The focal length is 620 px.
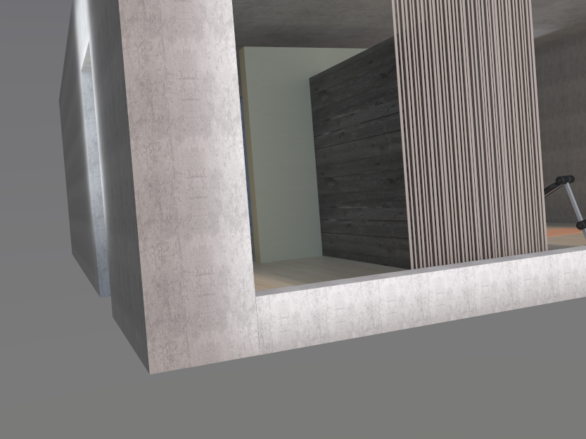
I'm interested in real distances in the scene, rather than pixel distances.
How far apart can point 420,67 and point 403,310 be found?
1.54 m

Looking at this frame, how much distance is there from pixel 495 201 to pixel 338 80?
307cm

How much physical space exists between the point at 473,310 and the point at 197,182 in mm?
1872

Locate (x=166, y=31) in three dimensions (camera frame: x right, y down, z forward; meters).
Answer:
(-0.63, -0.94, 3.11)

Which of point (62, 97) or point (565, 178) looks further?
point (62, 97)

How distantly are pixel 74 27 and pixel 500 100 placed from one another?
408 cm

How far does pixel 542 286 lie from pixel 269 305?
1.87 m

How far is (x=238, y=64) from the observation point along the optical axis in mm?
9295

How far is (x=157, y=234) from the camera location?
310 cm

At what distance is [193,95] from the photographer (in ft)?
10.4

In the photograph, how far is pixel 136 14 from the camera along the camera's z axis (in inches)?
120

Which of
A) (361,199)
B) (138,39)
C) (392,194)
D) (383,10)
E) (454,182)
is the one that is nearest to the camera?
(138,39)

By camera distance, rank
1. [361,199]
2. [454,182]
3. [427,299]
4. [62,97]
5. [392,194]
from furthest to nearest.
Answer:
[62,97], [361,199], [392,194], [454,182], [427,299]

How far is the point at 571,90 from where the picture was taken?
9171 millimetres

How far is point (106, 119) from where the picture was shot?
13.1ft

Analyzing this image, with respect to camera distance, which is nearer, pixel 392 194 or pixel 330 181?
pixel 392 194

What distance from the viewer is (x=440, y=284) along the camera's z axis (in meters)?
3.74

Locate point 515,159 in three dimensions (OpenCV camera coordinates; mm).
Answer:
(1504, -409, 4209)

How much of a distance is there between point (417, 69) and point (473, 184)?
835 mm

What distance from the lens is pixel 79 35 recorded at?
5.49 m

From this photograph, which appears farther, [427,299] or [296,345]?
[427,299]

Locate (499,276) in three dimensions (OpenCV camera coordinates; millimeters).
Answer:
(1292, 356, 3901)

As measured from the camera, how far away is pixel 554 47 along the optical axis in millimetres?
9390
